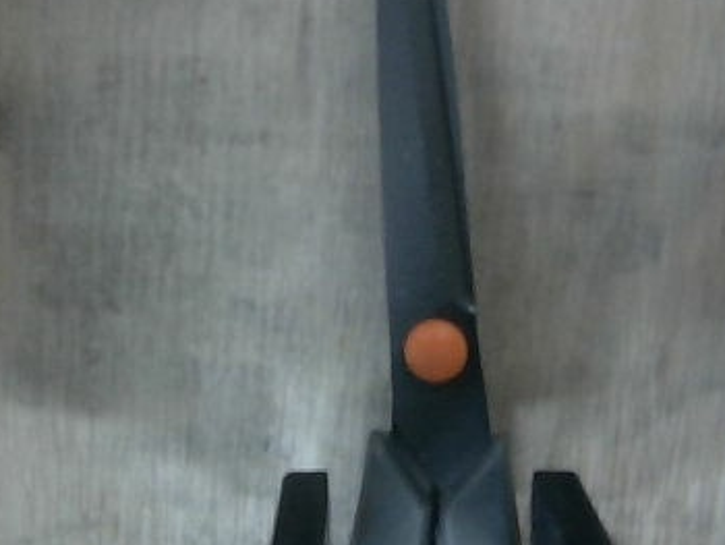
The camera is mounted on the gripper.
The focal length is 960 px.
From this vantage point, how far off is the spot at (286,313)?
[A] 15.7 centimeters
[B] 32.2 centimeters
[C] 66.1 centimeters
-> A
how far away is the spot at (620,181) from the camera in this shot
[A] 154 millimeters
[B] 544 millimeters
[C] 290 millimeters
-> A
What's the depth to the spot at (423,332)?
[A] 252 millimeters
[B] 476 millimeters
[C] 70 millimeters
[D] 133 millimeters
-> D
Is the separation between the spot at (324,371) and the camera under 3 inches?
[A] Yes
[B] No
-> B
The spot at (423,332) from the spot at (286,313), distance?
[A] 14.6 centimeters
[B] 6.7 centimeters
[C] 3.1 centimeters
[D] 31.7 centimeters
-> C
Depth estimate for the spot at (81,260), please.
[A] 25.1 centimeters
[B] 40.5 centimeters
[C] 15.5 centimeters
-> C
